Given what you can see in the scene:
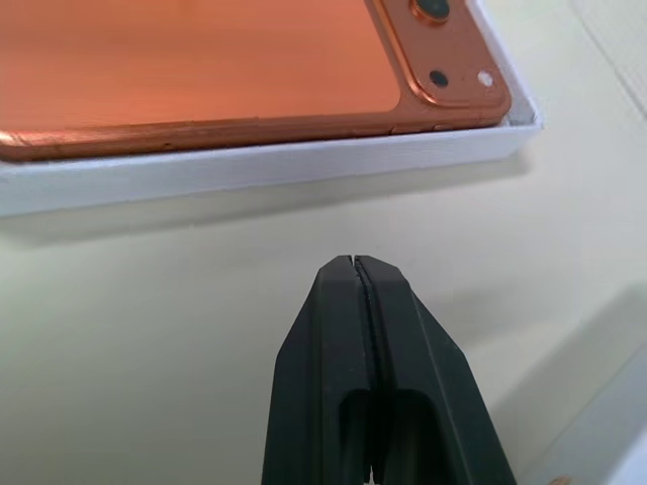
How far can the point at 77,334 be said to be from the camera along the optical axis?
9.5 cm

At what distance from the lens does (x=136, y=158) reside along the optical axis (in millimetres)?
100

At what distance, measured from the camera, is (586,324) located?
0.145m

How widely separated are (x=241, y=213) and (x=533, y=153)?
128mm

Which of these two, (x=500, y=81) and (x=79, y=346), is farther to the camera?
(x=500, y=81)

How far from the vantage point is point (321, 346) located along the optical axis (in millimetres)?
63

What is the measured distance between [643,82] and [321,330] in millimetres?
264

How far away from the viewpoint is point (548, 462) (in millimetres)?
120

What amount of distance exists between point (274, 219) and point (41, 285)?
0.203ft

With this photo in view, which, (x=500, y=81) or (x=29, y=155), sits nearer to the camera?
(x=29, y=155)

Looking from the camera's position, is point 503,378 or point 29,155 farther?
point 503,378

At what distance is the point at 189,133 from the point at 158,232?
0.028 metres

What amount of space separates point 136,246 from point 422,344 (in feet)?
0.260

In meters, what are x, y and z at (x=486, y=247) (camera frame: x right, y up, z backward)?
(0.060, -0.002, -0.141)

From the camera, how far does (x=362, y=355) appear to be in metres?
0.063

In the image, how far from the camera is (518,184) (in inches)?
6.24

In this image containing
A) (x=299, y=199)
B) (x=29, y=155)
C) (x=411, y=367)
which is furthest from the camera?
(x=299, y=199)

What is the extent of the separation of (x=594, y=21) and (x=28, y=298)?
30.3 cm

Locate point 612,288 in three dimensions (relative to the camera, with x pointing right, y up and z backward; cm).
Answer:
(11.7, -1.8, -15.6)

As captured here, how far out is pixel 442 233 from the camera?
13.7 centimetres

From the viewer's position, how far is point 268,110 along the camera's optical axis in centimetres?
11.3

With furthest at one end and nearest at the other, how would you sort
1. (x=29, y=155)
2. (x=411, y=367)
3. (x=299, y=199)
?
(x=299, y=199) > (x=29, y=155) > (x=411, y=367)

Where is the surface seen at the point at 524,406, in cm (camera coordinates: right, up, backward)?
(6.5, -5.2, -12.5)
